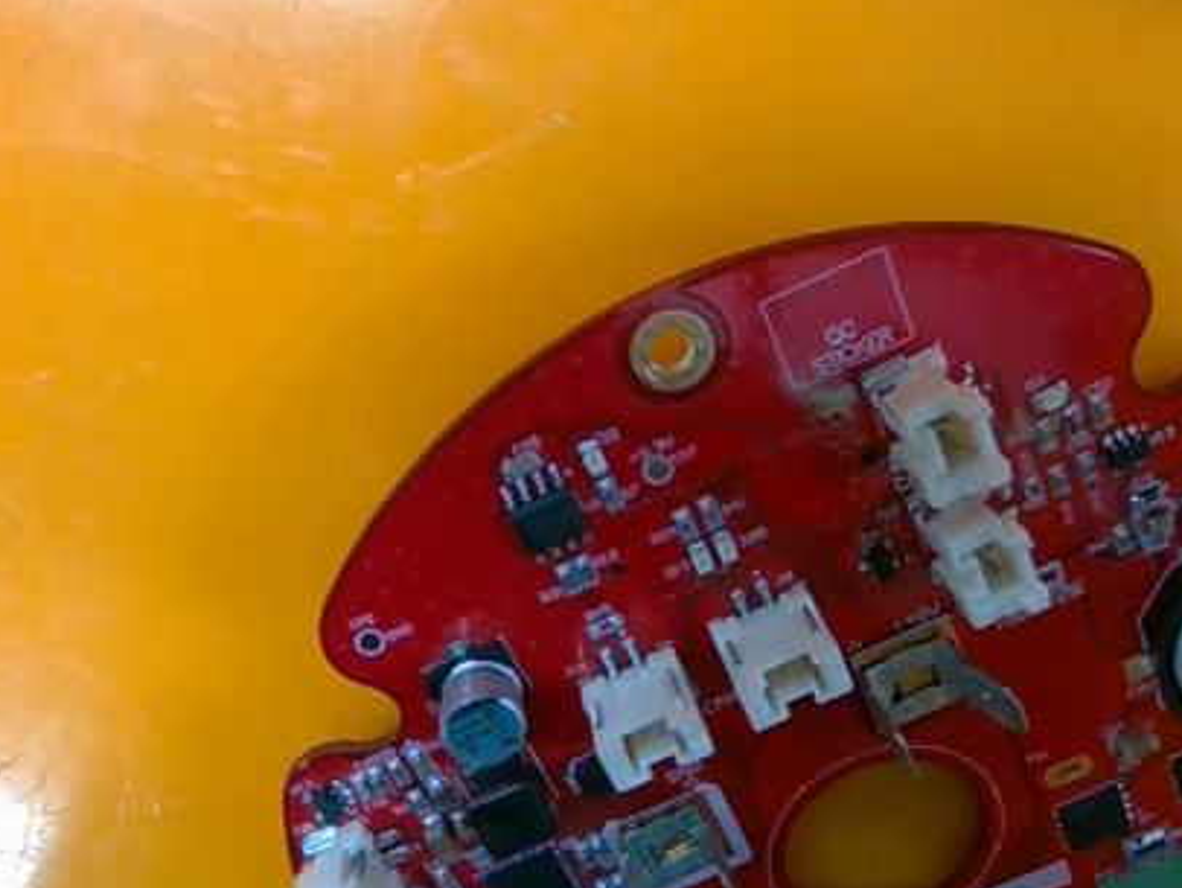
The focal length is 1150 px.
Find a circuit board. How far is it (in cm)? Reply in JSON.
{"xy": [700, 563], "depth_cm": 8.6}
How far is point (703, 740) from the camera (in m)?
0.083
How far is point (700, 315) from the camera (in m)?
0.078
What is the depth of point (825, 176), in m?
0.091
